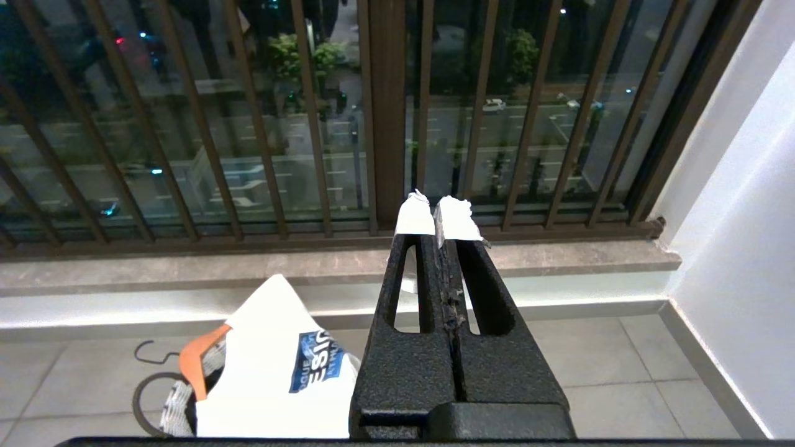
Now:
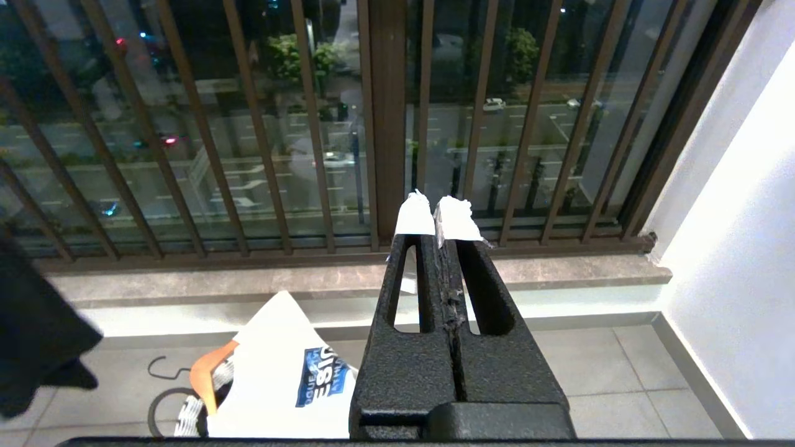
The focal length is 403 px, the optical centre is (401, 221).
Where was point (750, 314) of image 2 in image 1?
[765, 299]
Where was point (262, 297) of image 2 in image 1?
[256, 282]
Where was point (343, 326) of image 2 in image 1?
[342, 314]
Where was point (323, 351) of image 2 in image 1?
[318, 335]
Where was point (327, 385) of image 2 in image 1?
[322, 369]
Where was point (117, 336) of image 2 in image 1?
[105, 322]
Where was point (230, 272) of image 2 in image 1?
[224, 257]
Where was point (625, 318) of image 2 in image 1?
[631, 308]
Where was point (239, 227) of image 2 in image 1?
[233, 210]
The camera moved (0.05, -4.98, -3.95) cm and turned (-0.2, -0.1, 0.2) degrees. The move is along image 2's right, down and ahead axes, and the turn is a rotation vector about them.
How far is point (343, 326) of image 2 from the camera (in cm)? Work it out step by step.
Match in image 1: (342, 314)
Lens distortion: small
Without the rotation = (342, 314) rotated by (0.2, 0.1, -0.2) degrees = (343, 313)
Disparity in y = 313 - 326 = -13 px
Pixels from centre = 313 - 221 = 92 px
Depth = (focal length · move down - pixels from centre · move ahead) / disparity = (403 · (-4.98) - 92 · (-3.95)) / (-13) = (-2006.94 - (-363.4)) / (-13) = -1643.54 / (-13) = 126.4 cm
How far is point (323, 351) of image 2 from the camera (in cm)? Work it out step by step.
Match in image 1: (318, 335)
Lens distortion: small
Without the rotation = (318, 335) rotated by (0.2, 0.1, -0.2) degrees = (319, 334)
Disparity in y = 334 - 351 = -17 px
Pixels from centre = 334 - 221 = 113 px
Depth = (focal length · move down - pixels from centre · move ahead) / disparity = (403 · (-4.98) - 113 · (-3.95)) / (-17) = (-2006.94 - (-446.35)) / (-17) = -1560.59 / (-17) = 91.8 cm
